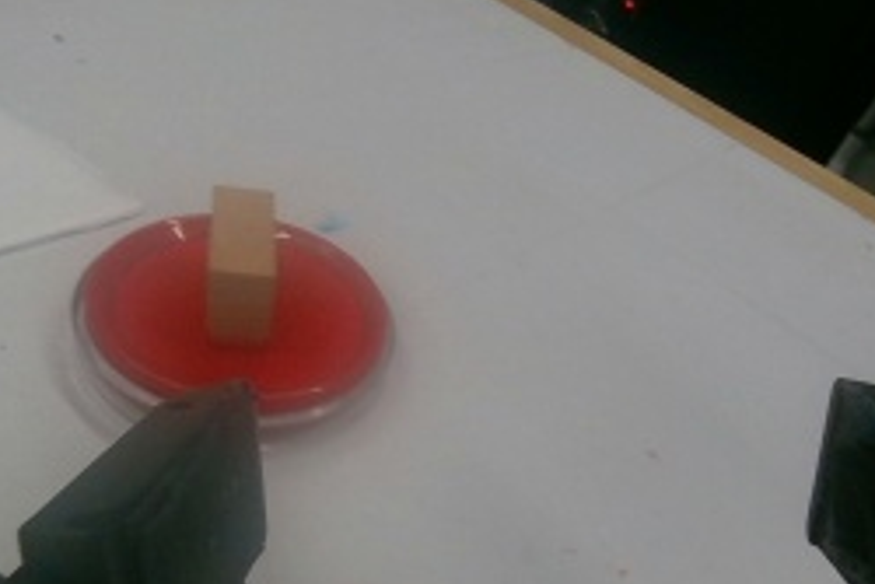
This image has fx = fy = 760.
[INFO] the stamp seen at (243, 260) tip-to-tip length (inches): 1.6
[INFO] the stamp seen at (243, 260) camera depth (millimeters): 174
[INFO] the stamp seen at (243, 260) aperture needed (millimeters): 15
